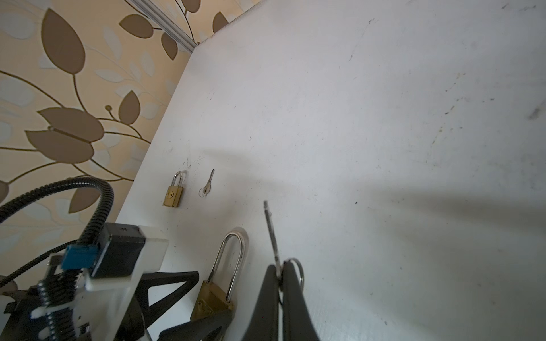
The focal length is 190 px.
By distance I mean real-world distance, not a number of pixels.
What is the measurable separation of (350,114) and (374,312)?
175 mm

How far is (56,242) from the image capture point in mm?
558

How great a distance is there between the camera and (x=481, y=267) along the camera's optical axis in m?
0.121

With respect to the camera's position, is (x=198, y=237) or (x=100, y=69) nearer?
(x=198, y=237)

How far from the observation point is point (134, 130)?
678 millimetres

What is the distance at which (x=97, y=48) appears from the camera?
0.592 meters

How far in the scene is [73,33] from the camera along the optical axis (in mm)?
553

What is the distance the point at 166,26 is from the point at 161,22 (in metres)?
0.019

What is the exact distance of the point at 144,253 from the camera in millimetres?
152

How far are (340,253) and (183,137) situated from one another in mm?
467

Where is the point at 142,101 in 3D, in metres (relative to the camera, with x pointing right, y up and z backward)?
(-0.496, 0.218, -0.690)

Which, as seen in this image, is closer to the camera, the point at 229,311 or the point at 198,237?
the point at 229,311

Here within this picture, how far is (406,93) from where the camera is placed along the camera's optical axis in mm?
188

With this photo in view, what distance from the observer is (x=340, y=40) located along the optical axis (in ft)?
0.885

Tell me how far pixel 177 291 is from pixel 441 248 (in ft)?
0.950

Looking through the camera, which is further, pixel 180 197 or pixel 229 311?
pixel 180 197

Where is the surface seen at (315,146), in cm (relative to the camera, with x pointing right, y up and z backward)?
(4.4, 2.2, -23.2)
